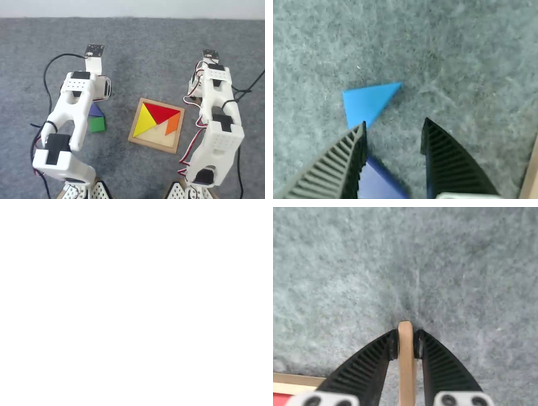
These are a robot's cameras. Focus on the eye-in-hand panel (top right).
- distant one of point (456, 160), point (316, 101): Point (316, 101).
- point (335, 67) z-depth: 13.9 cm.
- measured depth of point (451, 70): 14.6 cm.
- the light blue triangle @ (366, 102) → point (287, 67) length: 5.0 cm.
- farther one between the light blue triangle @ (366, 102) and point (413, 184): Point (413, 184).
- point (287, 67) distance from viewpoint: 13.5 cm.
